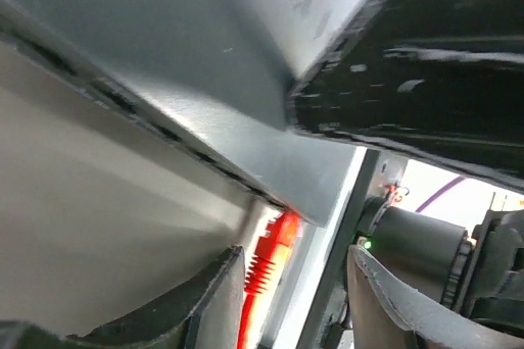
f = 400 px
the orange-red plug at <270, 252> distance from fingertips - 0.9 cm
